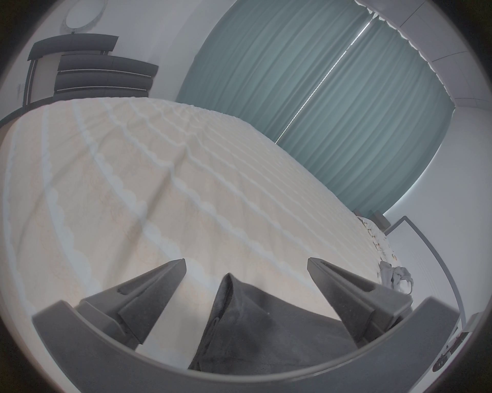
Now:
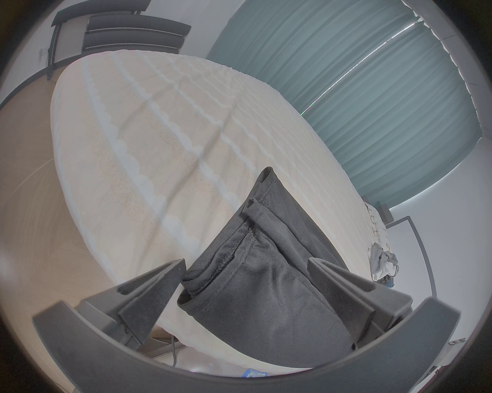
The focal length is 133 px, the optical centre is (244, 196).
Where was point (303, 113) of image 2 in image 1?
[277, 141]
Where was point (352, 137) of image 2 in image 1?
[331, 153]
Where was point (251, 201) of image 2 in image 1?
[205, 355]
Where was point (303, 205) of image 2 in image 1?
[300, 291]
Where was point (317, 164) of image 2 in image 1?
[306, 201]
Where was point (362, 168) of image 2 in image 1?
[348, 181]
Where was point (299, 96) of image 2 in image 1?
[271, 123]
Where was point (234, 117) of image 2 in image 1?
[178, 177]
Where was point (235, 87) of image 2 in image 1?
[192, 127]
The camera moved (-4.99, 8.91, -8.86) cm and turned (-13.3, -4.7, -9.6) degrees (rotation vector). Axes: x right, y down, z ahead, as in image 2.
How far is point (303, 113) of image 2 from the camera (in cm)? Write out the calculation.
Same point in image 1: (277, 141)
Lens distortion: too large to triangulate
Estimated depth ≈ 133.4 cm
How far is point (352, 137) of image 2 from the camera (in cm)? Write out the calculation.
Same point in image 1: (331, 153)
Lens distortion: too large to triangulate
Estimated depth ≈ 117.9 cm
